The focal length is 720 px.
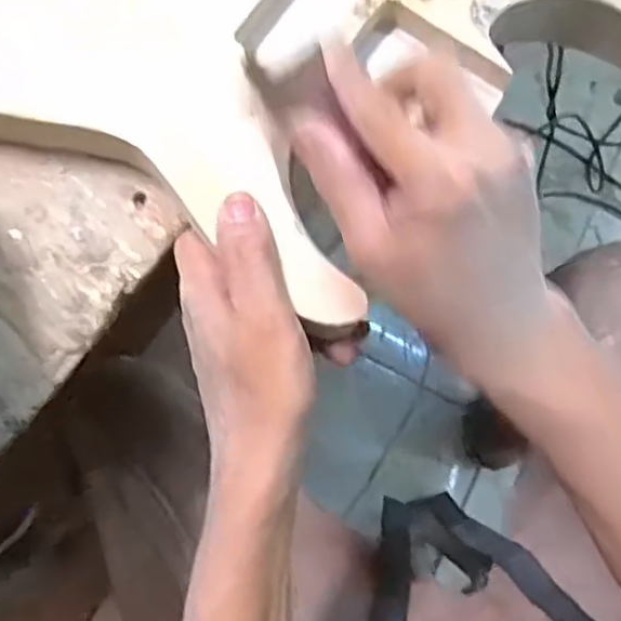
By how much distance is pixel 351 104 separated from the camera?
300 mm

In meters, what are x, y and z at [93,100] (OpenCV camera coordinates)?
(-0.107, -0.104, 0.353)

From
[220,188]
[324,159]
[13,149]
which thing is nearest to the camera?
[324,159]

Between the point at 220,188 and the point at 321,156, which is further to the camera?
the point at 220,188

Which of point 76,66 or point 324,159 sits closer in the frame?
point 324,159

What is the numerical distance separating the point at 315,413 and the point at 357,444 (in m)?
0.076

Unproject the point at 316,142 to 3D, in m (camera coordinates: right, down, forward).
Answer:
(0.002, -0.072, 0.309)

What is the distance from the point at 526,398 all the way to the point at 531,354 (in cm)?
2.0

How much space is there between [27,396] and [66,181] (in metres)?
0.114

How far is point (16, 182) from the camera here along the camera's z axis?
37.9 centimetres

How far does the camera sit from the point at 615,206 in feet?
3.823

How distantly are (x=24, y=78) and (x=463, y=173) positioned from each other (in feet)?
0.730

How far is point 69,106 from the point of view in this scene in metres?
0.352

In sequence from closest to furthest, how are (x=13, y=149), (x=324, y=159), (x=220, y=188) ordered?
(x=324, y=159) < (x=220, y=188) < (x=13, y=149)

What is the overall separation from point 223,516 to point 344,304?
109mm

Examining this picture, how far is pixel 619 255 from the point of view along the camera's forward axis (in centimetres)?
63.8

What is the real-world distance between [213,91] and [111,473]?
0.298m

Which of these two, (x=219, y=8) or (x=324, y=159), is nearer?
(x=324, y=159)

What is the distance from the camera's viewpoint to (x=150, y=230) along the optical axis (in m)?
0.380

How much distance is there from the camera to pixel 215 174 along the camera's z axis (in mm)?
346

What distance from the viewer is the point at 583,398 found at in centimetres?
32.7

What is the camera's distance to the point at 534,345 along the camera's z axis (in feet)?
1.068

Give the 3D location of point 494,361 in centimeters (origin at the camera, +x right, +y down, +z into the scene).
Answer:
(8.3, 2.3, 32.6)
